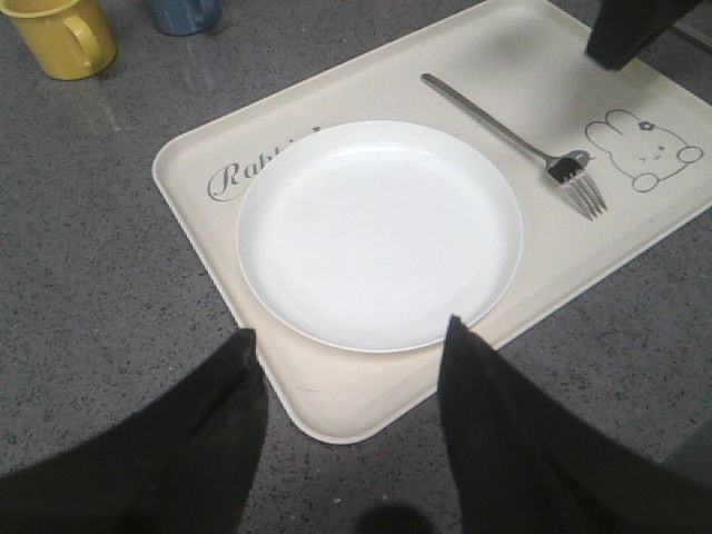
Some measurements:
[request] Which way, left or right, should you tell someone standing in front of the camera and facing it to turn so the tray at pixel (510, 52) is straight ahead?
A: right
B: left
[reply] B: left
[request] Counting pixel columns from the left edge, does the tray at pixel (510, 52) come after the middle column?
A: yes
B: no
[reply] A: yes
